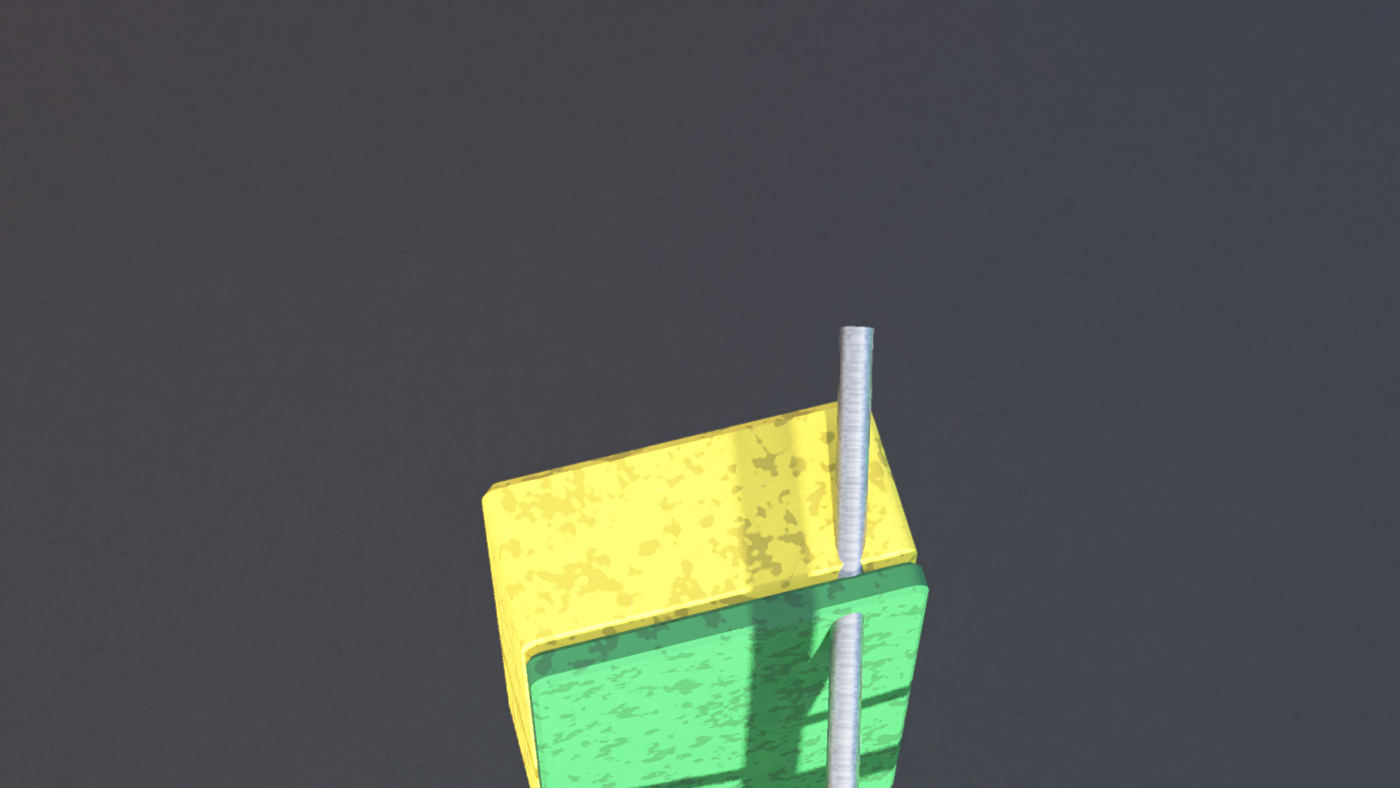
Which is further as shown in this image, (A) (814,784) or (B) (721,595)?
(A) (814,784)

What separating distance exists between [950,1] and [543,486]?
1.441 meters

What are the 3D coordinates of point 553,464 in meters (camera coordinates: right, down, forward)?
(-0.083, 0.040, 1.822)

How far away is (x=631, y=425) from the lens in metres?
1.834

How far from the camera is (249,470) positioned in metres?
1.818

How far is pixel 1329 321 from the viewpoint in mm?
1870

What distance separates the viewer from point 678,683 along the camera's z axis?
559 millimetres

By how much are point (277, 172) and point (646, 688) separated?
1.381 metres

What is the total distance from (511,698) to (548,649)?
90 millimetres

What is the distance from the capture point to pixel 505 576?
552 mm

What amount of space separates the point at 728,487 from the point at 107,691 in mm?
1254

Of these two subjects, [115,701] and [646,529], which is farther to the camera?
[115,701]

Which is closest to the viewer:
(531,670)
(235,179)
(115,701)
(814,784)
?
(531,670)

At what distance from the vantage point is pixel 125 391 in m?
1.839

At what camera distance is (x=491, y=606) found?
178.4 cm

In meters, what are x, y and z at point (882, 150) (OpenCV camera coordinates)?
(0.109, -0.146, 1.917)

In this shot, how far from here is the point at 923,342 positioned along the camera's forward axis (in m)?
1.860
